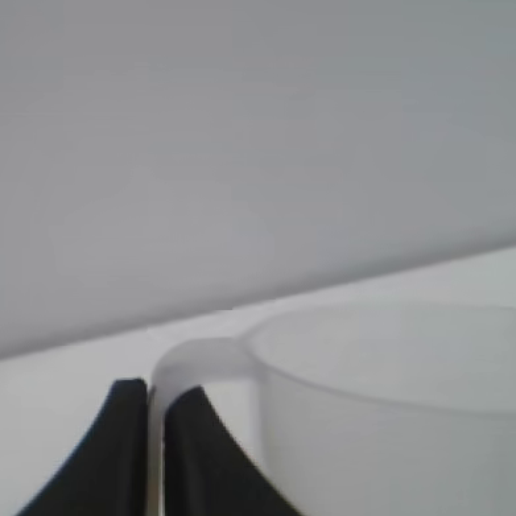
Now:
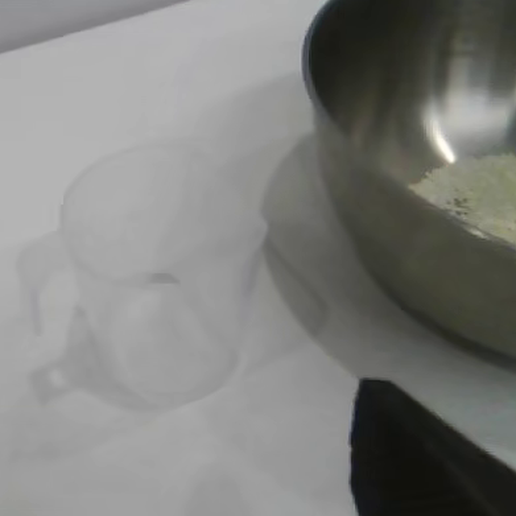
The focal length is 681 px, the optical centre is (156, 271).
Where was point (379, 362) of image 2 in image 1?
out of view
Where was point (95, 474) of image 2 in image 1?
out of view
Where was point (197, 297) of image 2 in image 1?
out of view
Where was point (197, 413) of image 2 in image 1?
out of view
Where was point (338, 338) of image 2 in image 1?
out of view
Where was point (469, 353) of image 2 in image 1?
out of view
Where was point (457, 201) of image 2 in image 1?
out of view
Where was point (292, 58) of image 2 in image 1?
out of view
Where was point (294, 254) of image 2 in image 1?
out of view
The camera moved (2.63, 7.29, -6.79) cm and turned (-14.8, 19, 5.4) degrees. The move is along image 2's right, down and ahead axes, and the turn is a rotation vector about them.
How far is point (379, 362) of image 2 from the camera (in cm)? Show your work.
In image 1: out of view, so can't triangulate
Depth by eye ≈ 27.2 cm
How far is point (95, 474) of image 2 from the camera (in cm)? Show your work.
In image 1: out of view, so can't triangulate
Depth by eye ≈ 24.5 cm
